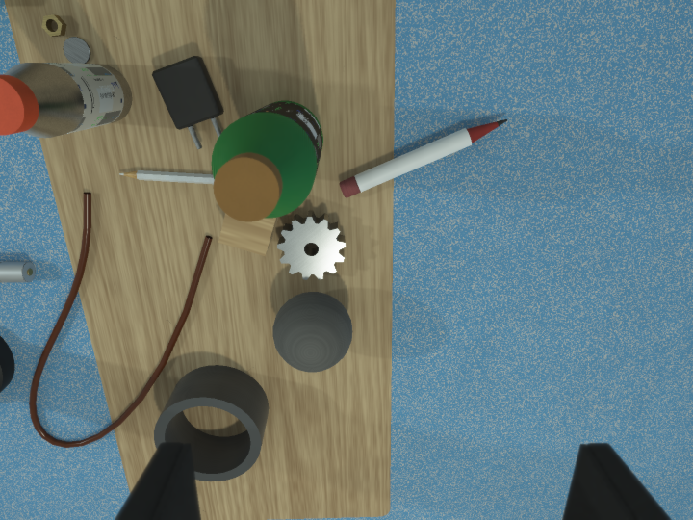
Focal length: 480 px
From the camera, how far is the ball seen at x=312, y=331, in centimeters?
Roughly 37.2 centimeters.

From the camera, how far is the marker seen at x=415, y=159, in centimeters?
Roughly 37.2 centimeters.

From the camera, how far is the plug seen at x=189, y=94, in centimeters?
Roughly 35.1 centimeters.

From the camera, how far is the bottle seen at x=273, y=148, in centimeters?
Roughly 24.1 centimeters.

